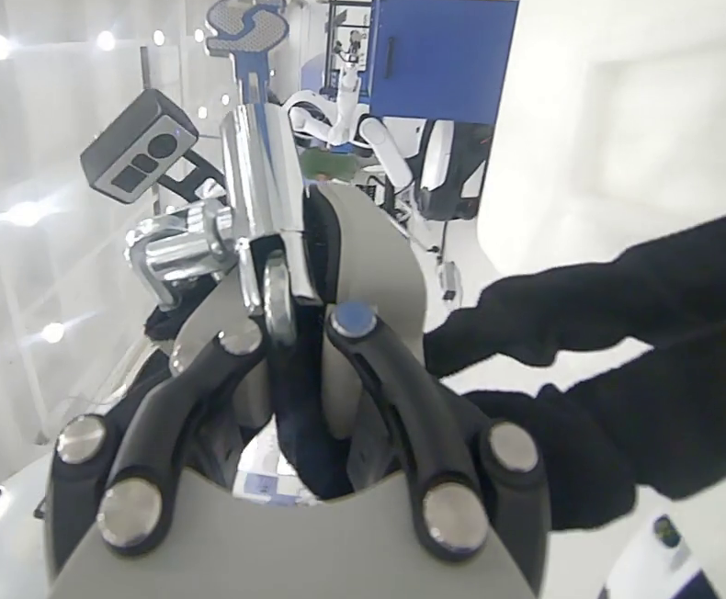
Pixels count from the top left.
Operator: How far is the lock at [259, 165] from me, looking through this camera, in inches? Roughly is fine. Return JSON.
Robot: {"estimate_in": 4}
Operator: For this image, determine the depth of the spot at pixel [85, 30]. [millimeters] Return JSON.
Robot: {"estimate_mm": 4094}
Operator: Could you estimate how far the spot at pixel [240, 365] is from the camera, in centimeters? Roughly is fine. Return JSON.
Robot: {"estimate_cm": 9}
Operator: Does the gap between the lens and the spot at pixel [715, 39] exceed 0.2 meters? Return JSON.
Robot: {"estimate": true}
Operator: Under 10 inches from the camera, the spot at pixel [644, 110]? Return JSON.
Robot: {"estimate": false}
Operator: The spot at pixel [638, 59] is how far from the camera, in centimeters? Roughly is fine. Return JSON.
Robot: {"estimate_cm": 38}
